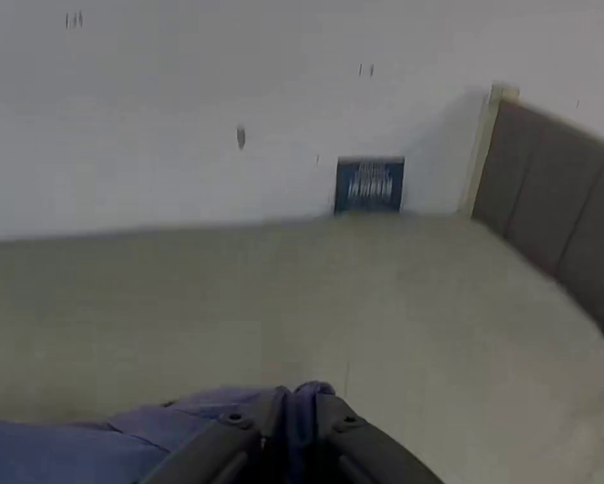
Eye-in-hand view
Which one is closer to the lens, point [152, 160] or point [164, 336], in this image? Tell me briefly.
Point [164, 336], by the look of it.

What's the 3D distance point [533, 151] to point [239, 347]? No need to be exact. Tell me briefly.
It's about 672 millimeters.

how far apart point [106, 226] and point [41, 100]
No need to be exact. Tell me briefly.
Approximately 322 millimeters.

Where along the depth axis is point [106, 226], counting from the camera? No need to be exact. Tell me briefly.
It's 766 millimeters away.

How much more distant than point [239, 347] is point [41, 100]? No need to be exact. Tell me briefly.
112 millimeters behind.

Camera distance of point [533, 151]? No need to be exact. Tell me briefly.
640 millimeters, roughly.

